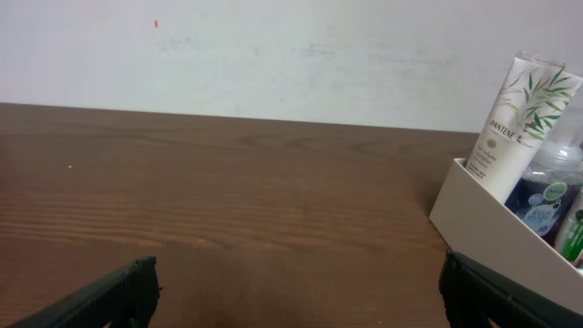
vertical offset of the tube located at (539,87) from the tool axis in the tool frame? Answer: 2.0 cm up
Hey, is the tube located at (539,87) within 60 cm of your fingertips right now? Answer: yes
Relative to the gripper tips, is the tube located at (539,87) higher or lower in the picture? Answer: higher
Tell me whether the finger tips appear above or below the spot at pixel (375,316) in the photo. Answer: above
